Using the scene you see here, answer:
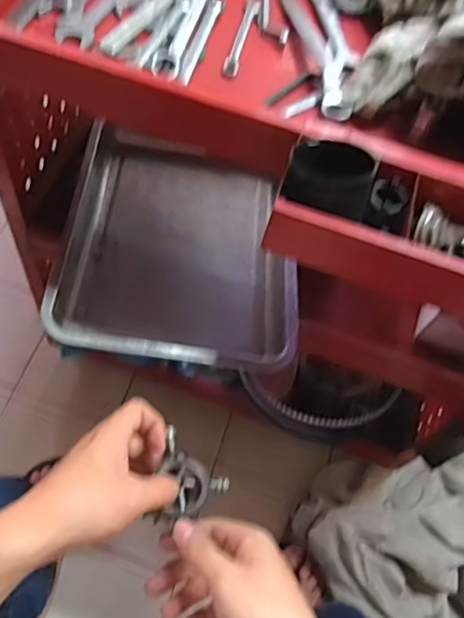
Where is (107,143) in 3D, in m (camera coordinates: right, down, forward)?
(-0.177, -0.232, 0.782)

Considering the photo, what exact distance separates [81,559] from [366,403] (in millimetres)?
530

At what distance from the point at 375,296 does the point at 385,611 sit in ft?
1.518

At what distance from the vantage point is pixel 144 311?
704 millimetres

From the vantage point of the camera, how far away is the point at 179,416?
0.966 metres

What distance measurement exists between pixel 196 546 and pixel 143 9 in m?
0.512

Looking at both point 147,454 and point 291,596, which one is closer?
point 291,596

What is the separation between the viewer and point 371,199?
1.517 ft

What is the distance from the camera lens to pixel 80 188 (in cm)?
71.4

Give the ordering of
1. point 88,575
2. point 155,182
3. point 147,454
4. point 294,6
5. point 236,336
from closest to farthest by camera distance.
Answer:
1. point 147,454
2. point 294,6
3. point 236,336
4. point 155,182
5. point 88,575

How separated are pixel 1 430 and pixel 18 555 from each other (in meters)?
0.673

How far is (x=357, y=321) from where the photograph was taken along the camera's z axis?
0.863m

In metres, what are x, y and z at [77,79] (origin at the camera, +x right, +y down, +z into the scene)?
(-0.212, -0.313, 0.756)

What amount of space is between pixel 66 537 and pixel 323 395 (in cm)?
64.6

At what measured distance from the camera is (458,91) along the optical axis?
50.9 centimetres

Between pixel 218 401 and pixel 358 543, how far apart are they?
311 mm

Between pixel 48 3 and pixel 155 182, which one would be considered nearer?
pixel 48 3

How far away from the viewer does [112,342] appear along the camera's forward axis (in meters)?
0.602

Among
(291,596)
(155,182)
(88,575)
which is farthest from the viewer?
(88,575)

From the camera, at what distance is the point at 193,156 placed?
82.7 cm

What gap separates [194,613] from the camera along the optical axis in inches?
17.10

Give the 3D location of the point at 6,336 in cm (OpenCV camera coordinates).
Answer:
(-45.1, 5.5, 108.9)

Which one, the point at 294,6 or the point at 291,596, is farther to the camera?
the point at 294,6
